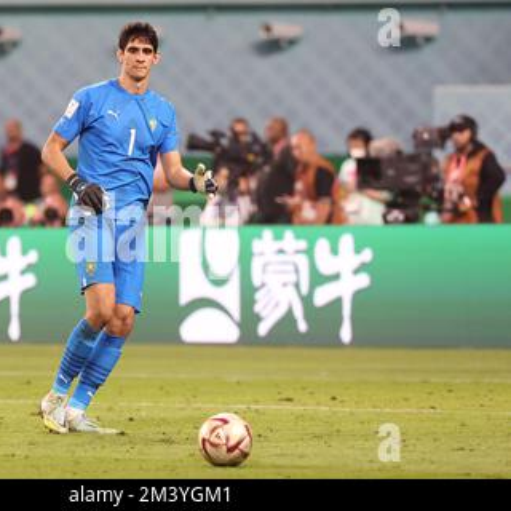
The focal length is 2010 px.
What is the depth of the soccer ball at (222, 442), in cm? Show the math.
Opposite edges: (197, 439), (252, 439)
Real size ≈ 30.3 cm
Apparent size = 252 - 197 = 55 px
Distance = focal length * real size / apparent size = 2010 * 30.3 / 55 = 1107.3 cm
